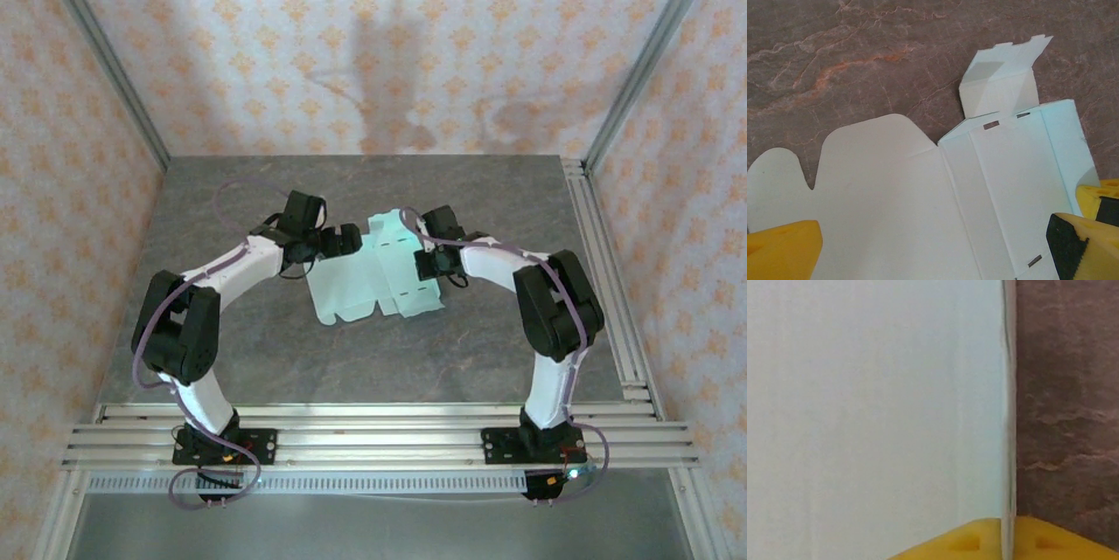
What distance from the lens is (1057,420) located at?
110mm

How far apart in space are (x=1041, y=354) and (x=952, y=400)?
0.074 feet

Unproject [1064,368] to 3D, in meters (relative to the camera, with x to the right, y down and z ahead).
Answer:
(0.030, -0.011, 0.108)

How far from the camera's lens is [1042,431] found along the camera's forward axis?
0.110m

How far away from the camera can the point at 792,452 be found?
0.121m

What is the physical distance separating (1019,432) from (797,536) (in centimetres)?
5.6

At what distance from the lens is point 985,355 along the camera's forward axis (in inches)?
4.35

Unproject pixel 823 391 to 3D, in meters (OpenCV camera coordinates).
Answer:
(-0.025, -0.007, 0.118)

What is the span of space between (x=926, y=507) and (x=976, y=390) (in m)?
0.028

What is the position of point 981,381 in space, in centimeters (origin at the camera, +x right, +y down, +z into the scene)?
(1.1, -0.9, 11.1)

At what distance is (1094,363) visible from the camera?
10.7 centimetres

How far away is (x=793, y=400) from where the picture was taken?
0.120 metres

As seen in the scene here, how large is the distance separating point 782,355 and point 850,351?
0.052 feet

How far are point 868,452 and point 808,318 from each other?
0.034m

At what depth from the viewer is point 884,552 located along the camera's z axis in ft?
0.389

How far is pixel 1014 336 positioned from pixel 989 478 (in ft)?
0.105

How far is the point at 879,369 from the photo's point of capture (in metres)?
0.115

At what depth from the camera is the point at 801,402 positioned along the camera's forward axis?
0.120 meters
